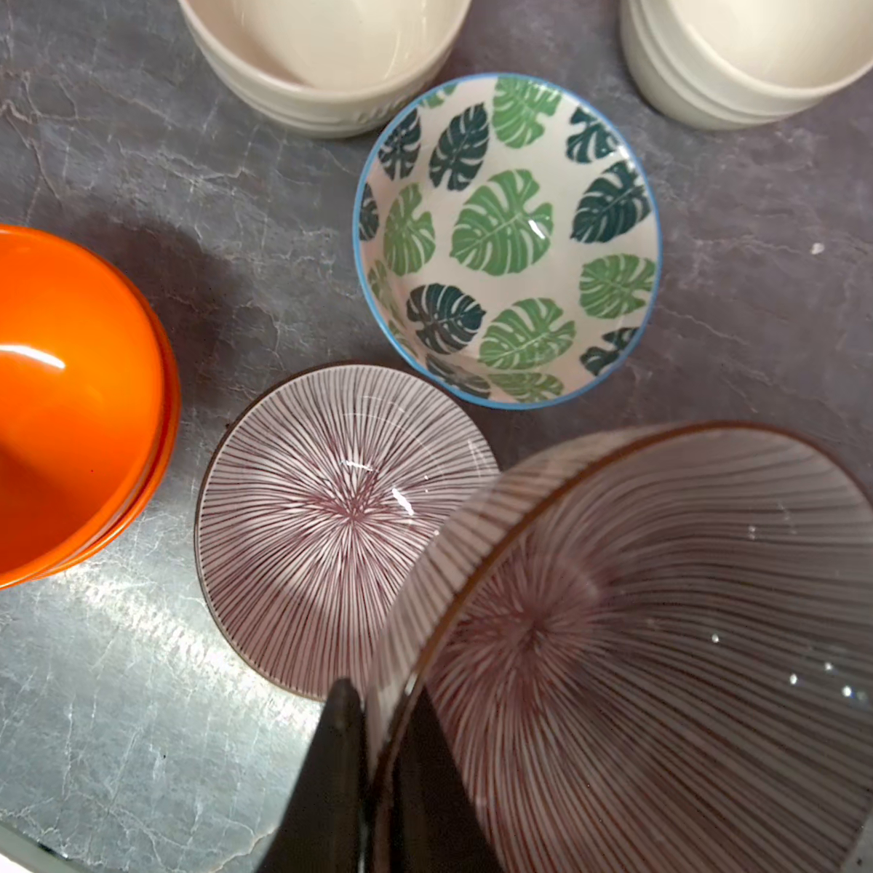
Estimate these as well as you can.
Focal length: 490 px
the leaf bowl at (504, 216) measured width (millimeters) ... 123
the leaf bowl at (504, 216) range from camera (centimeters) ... 23.5
